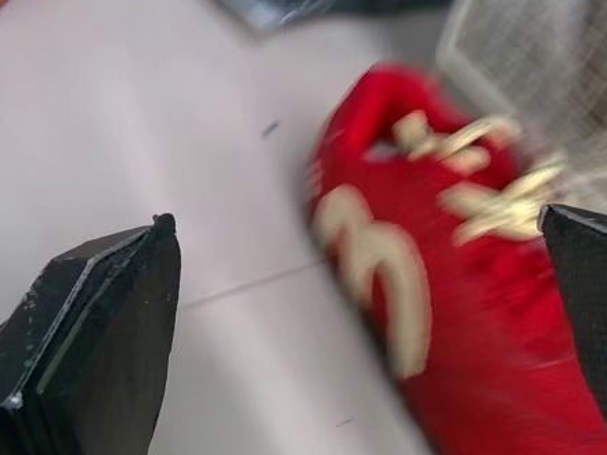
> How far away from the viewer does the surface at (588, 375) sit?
~8.5 cm
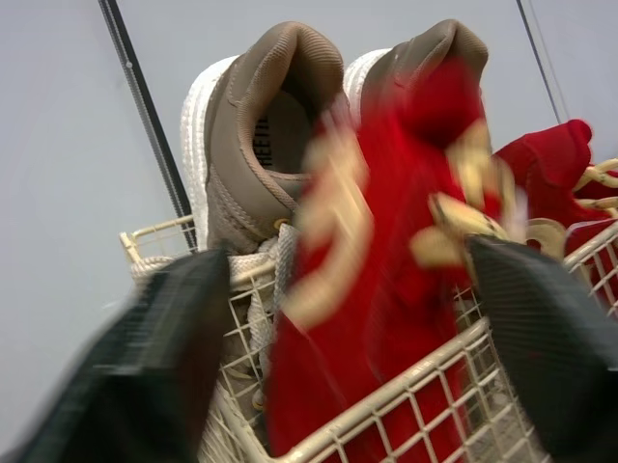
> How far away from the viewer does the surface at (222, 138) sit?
~20.1 cm
